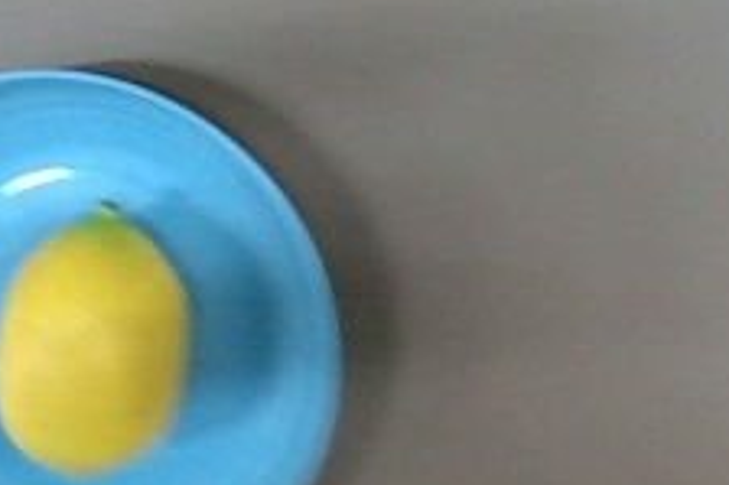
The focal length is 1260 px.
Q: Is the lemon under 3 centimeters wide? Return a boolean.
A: False
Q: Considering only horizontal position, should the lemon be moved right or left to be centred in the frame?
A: Right
